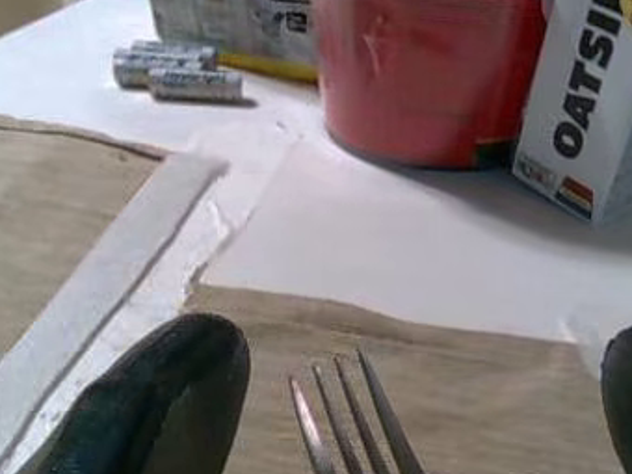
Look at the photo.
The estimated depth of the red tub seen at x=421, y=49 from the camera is 29.1 centimeters.
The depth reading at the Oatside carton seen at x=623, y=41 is 25.2 centimeters.
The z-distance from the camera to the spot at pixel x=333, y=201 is 29.5 centimeters.
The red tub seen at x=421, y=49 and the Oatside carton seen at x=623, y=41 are 7.5 centimeters apart.
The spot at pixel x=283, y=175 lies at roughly 31.3 centimeters from the camera.
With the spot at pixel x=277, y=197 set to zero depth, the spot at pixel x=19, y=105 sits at 6.6 centimeters.
